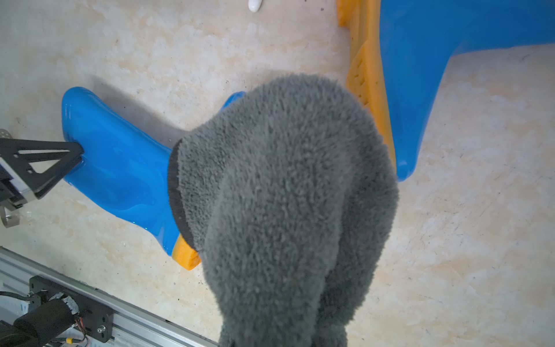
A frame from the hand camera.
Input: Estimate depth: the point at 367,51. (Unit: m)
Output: 0.165
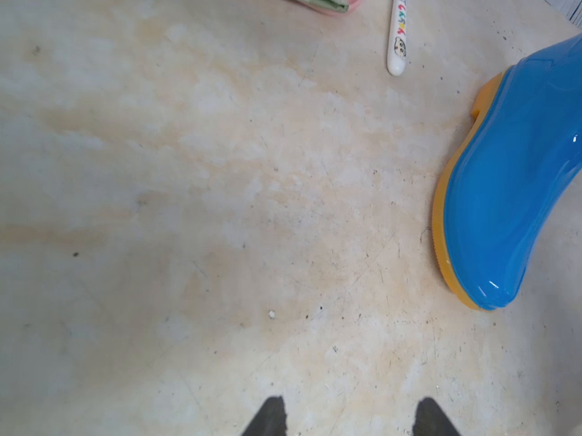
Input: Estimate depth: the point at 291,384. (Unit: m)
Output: 0.167
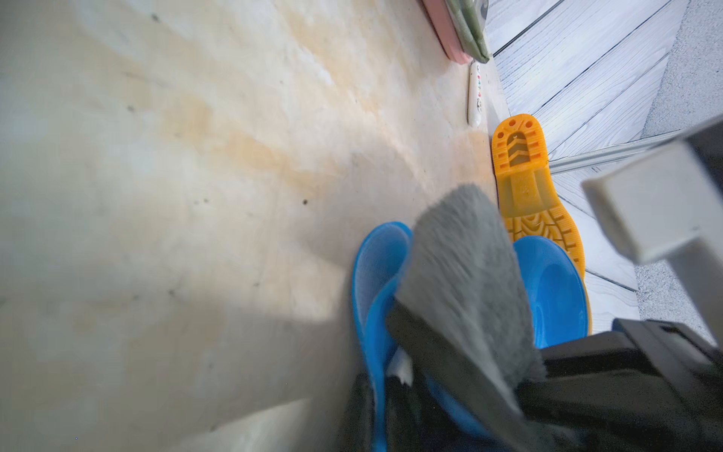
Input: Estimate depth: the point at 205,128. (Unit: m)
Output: 0.061
